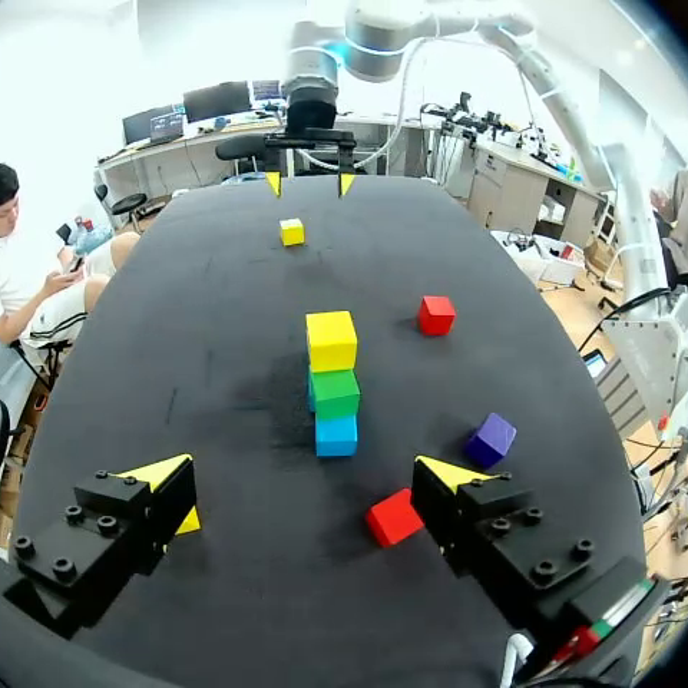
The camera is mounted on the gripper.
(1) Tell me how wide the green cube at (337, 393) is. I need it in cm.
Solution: ~3.1 cm
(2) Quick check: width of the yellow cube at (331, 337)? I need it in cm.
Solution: ~3.0 cm
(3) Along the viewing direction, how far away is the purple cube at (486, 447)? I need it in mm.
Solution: ~197 mm
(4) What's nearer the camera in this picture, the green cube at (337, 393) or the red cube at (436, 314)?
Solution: the green cube
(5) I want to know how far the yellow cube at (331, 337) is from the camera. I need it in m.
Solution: ~0.194 m
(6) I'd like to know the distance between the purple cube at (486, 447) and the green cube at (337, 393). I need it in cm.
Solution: ~13.0 cm
